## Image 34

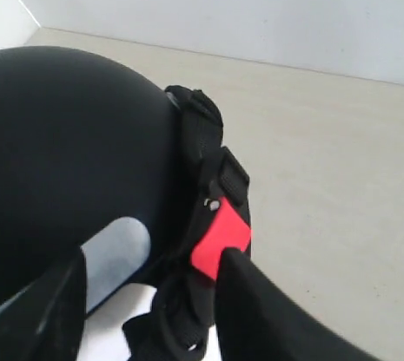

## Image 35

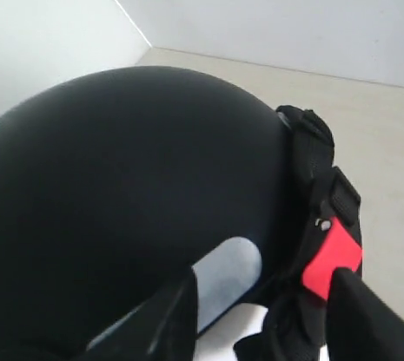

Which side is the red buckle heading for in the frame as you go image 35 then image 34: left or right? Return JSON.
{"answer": "left"}

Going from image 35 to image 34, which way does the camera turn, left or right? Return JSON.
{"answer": "right"}

